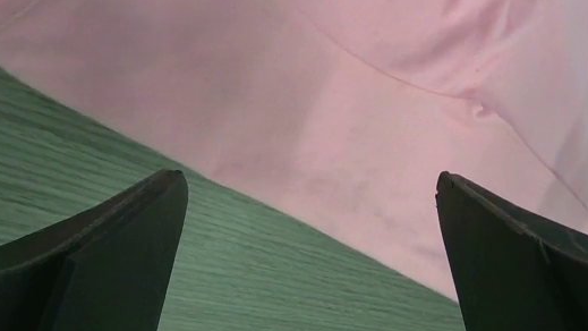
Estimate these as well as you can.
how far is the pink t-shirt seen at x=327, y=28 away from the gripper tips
9.6 centimetres

